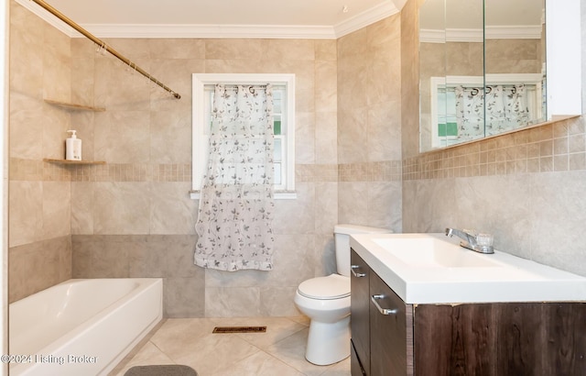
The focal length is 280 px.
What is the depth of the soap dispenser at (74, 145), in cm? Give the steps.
Endpoints: (73, 129), (73, 161)
Real size: about 26.2 cm
Size in the image = 161 - 129 = 32 px
Distance from the camera = focal length * real size / size in the image = 280 * 26.2 / 32 = 229.2 cm
